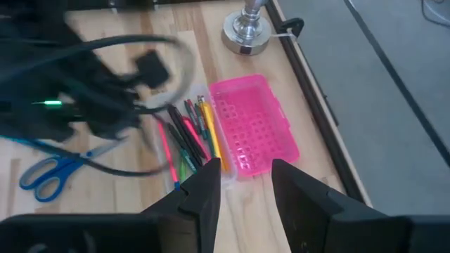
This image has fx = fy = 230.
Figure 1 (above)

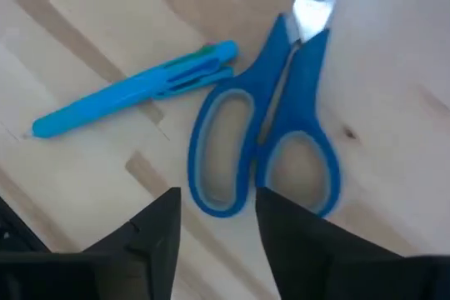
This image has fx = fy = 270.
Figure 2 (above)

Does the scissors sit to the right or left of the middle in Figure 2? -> right
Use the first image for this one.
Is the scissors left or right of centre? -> left
